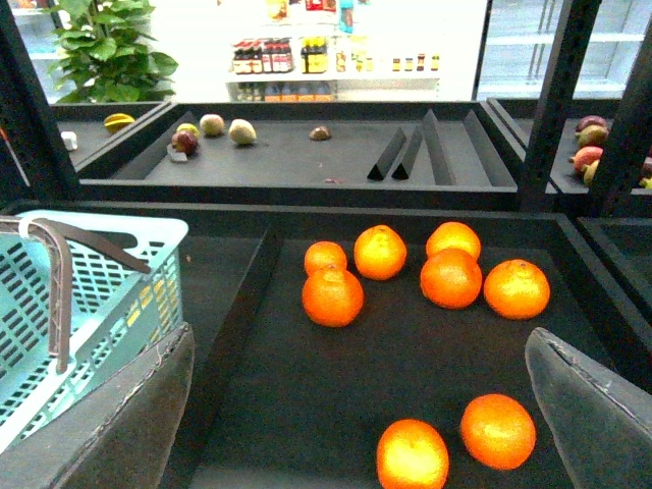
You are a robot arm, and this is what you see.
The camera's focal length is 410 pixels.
**Question:** I want the one farther from the camera, the surface at (x=511, y=286) or the surface at (x=521, y=200).
**Answer:** the surface at (x=521, y=200)

**Question:** i need the depth for the surface at (x=320, y=285)
**Answer:** approx. 25.1 inches

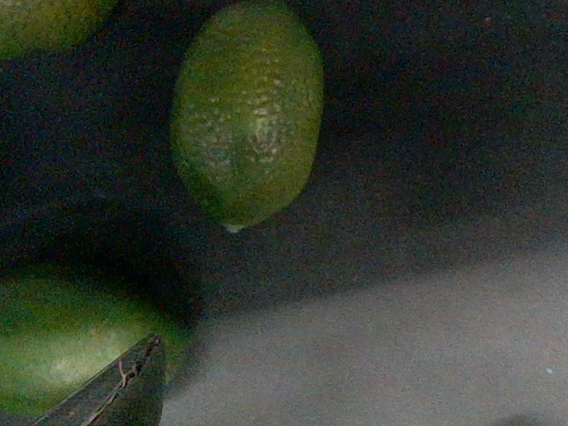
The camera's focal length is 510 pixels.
**Question:** I want the one farther from the camera, the avocado at (x=245, y=109) or the surface at (x=332, y=348).
**Answer:** the surface at (x=332, y=348)

**Question:** i need the depth for the surface at (x=38, y=278)
**Answer:** approx. 6.7 inches

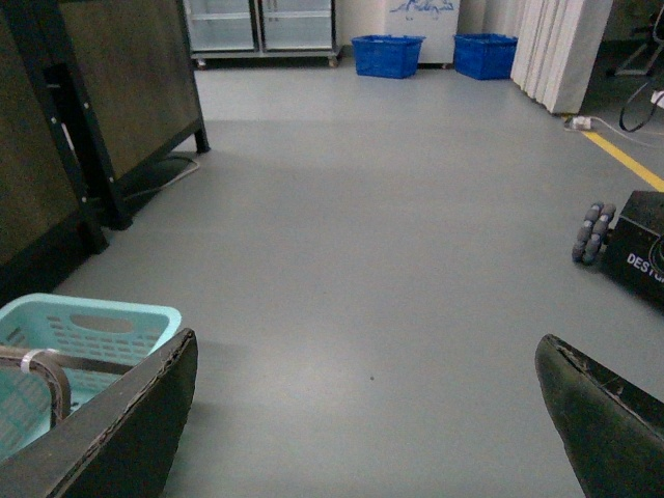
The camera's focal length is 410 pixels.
**Question:** I want the one farther from the camera, the surface at (x=47, y=452) or the surface at (x=583, y=242).
**Answer:** the surface at (x=583, y=242)

**Question:** i need the depth for the surface at (x=592, y=253)
**Answer:** approx. 39.1 inches

